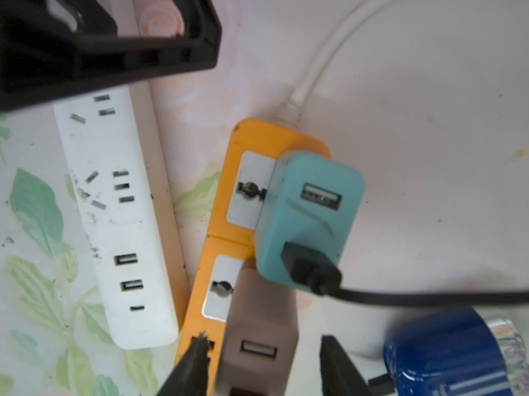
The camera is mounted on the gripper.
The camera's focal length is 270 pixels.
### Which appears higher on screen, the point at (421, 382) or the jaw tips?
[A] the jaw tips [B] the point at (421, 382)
A

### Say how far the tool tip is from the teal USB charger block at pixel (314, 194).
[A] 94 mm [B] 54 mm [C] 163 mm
B

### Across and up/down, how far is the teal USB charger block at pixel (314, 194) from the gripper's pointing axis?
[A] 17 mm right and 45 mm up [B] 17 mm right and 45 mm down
A

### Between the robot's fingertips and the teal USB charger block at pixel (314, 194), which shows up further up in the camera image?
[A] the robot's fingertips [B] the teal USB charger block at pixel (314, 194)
B

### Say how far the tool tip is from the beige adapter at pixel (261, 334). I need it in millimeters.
7 mm.

